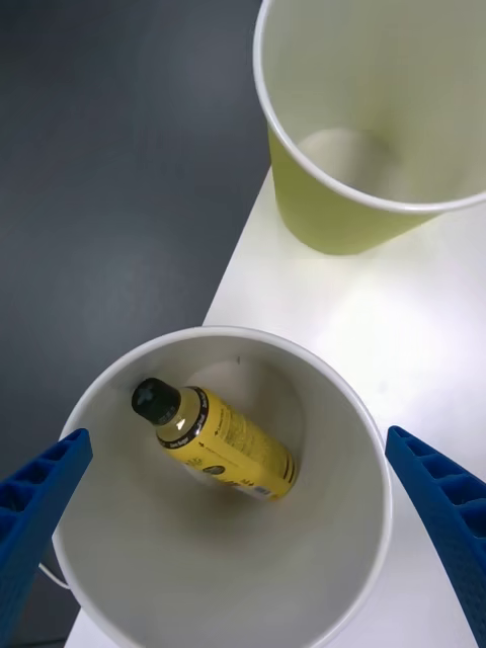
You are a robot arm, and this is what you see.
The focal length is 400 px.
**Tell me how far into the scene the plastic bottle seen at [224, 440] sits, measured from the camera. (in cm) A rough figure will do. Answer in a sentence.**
The plastic bottle seen at [224, 440] has a depth from the camera of 32 cm.

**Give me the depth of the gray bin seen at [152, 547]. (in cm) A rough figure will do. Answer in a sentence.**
Looking through the camera, the gray bin seen at [152, 547] is about 31 cm away.

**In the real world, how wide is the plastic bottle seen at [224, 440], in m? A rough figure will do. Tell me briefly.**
The plastic bottle seen at [224, 440] measures 0.06 m across.

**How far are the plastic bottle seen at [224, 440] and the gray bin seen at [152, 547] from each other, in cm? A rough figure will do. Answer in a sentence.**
The segment joining the plastic bottle seen at [224, 440] and the gray bin seen at [152, 547] has a length of 10 cm.

